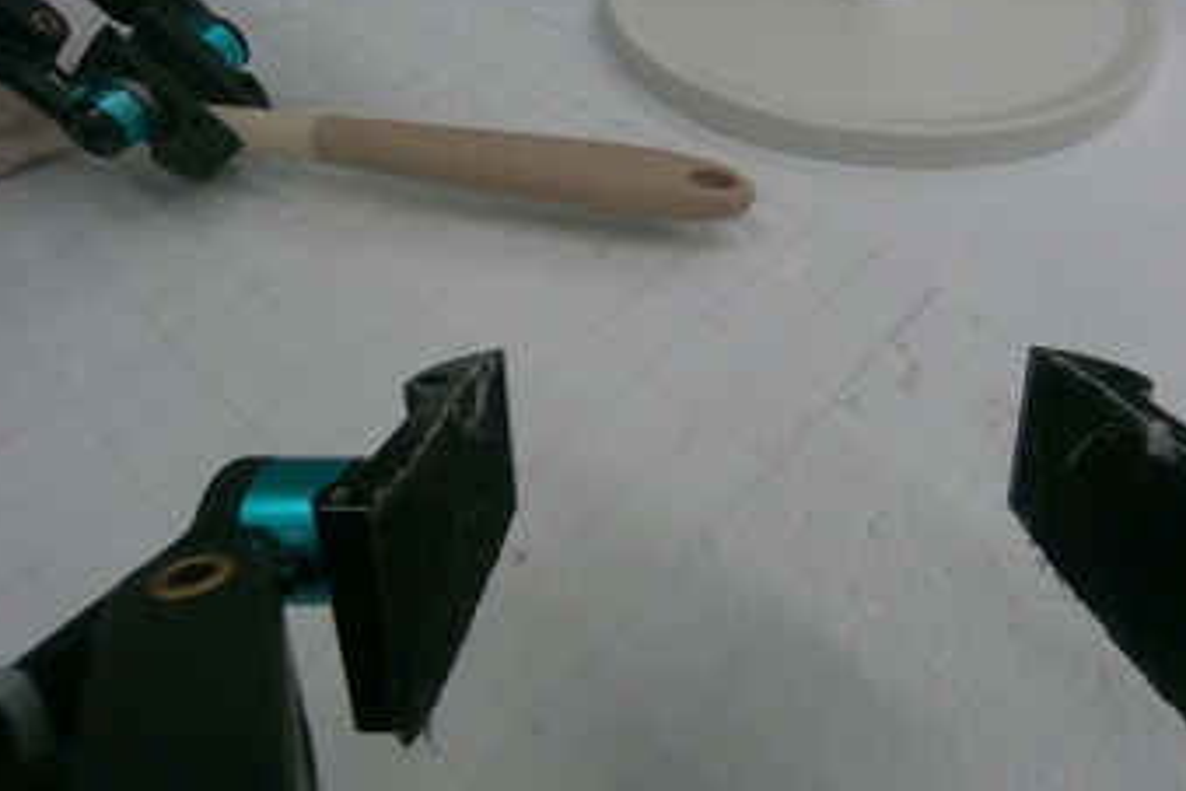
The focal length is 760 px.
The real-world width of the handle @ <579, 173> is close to 1.8 cm.
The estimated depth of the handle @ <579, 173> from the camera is 20.6 cm.
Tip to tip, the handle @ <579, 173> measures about 14.9 cm.
